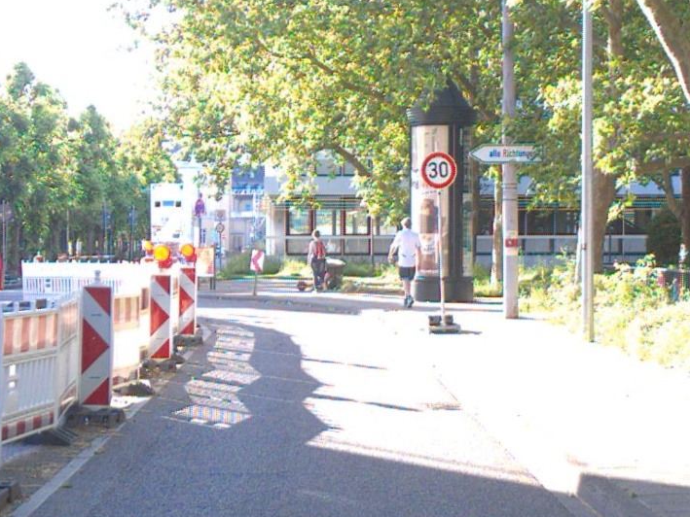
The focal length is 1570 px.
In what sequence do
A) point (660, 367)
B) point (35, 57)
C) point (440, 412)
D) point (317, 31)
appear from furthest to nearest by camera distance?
point (35, 57), point (317, 31), point (660, 367), point (440, 412)

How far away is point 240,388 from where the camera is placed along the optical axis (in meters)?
17.8

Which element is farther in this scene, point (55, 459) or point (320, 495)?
point (55, 459)

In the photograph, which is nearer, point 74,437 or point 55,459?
point 55,459

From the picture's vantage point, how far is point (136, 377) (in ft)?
54.6

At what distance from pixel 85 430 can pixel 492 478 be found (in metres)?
4.09

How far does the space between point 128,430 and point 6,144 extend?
5077cm

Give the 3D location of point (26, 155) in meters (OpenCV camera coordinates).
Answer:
(-14.13, -4.34, 69.51)

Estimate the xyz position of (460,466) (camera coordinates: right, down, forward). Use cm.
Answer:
(85, 145, 1152)

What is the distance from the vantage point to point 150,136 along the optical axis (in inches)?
2259

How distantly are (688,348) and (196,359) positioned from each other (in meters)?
7.12

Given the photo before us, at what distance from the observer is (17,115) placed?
70287mm

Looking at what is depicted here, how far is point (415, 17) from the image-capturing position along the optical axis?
30.2 meters

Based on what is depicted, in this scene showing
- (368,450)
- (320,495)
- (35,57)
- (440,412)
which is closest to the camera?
(320,495)

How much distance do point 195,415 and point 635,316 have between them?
31.3ft

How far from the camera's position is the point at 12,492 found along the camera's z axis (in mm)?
9344

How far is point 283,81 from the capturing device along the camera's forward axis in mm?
43770

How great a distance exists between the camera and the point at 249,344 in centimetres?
2477

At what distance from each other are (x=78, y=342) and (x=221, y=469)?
3.51 metres

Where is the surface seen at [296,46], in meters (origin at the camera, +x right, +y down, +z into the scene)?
(-1.17, -4.86, 37.71)

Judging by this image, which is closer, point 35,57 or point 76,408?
point 76,408

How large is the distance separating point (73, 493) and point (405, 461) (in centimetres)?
294

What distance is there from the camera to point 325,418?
14765 millimetres
